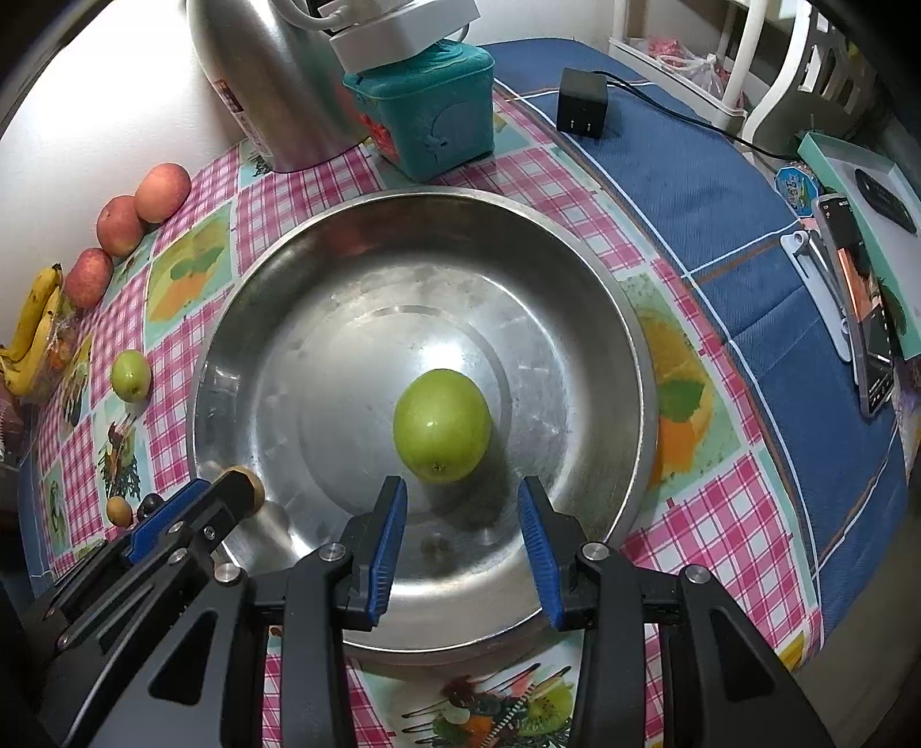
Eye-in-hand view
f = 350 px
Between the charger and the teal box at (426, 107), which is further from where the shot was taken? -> the charger
